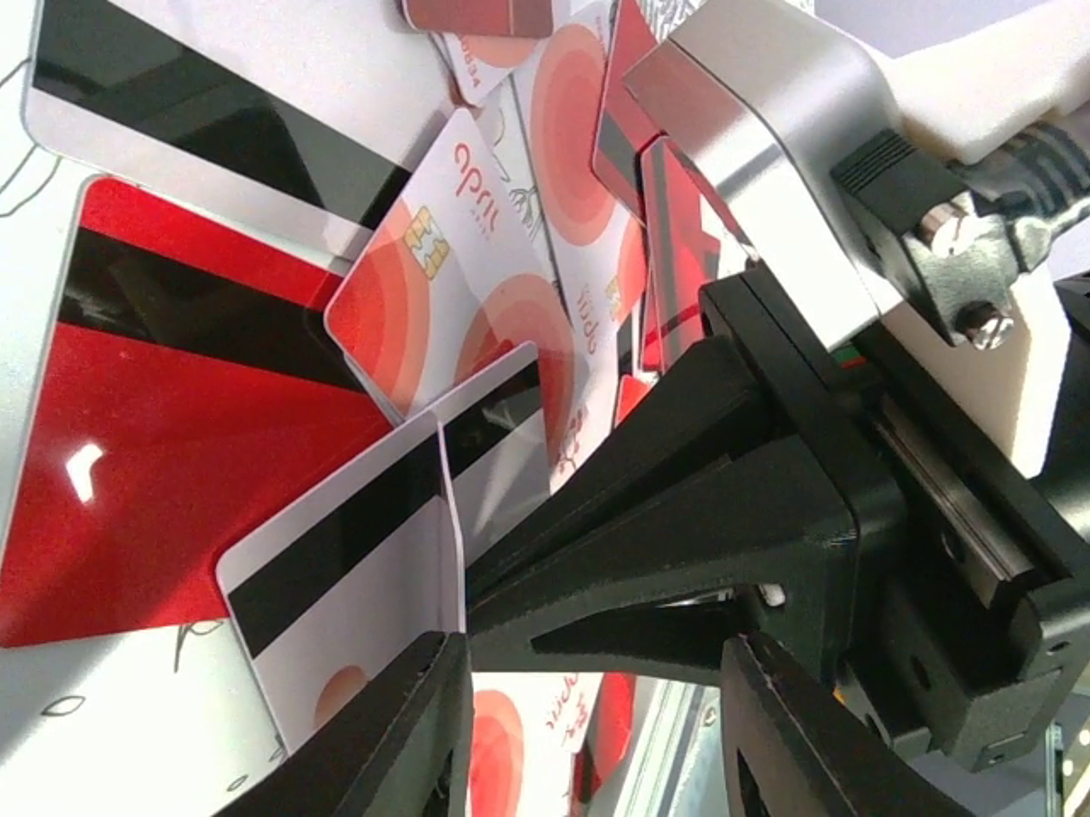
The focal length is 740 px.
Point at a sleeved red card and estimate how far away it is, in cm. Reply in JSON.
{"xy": [203, 404], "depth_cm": 9.9}
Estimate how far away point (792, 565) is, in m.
0.122
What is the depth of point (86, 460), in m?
0.086
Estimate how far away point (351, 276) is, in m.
0.120
